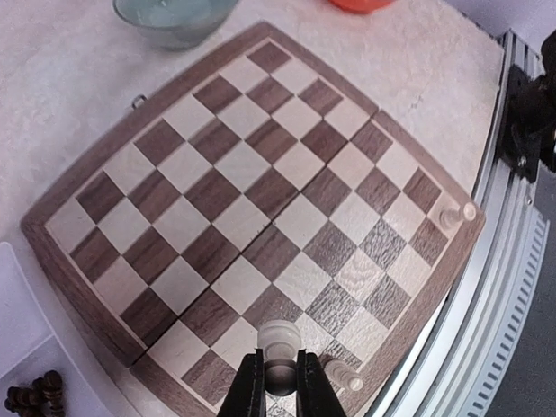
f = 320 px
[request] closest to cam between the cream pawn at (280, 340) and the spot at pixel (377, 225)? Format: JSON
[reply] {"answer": "cream pawn at (280, 340)"}
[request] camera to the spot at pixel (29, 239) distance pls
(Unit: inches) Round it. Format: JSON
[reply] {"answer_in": 8}
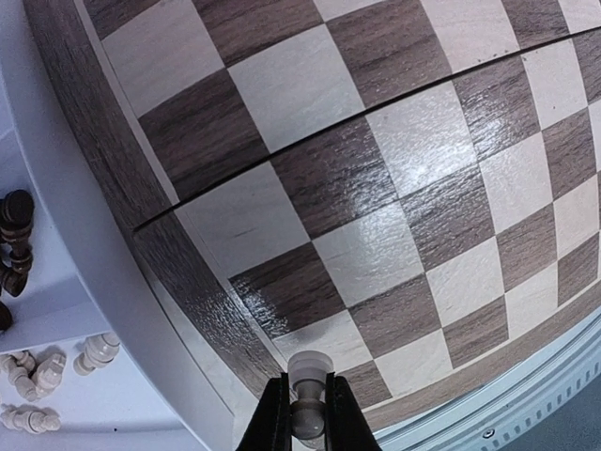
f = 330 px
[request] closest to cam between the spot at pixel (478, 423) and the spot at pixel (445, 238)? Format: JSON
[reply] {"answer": "spot at pixel (445, 238)"}
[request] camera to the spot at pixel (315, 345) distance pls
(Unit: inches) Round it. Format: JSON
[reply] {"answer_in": 5}
